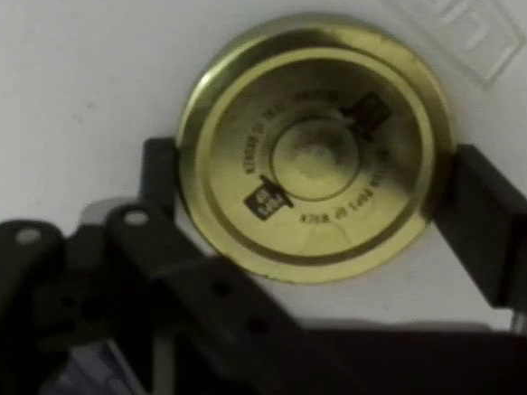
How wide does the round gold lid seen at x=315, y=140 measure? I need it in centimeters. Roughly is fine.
6 cm
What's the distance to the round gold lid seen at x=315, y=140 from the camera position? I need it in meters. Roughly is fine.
0.15 m
